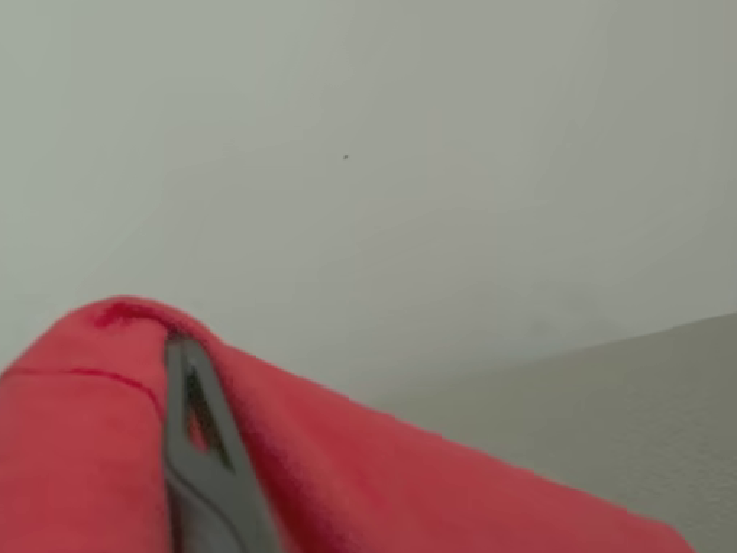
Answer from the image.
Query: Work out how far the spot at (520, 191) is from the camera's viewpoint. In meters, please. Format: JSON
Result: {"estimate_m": 1.023}
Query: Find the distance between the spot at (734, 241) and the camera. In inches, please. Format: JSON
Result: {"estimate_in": 51.5}
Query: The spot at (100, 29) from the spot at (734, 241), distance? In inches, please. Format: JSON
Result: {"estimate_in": 41.6}
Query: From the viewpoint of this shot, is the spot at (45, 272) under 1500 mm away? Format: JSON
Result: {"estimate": true}
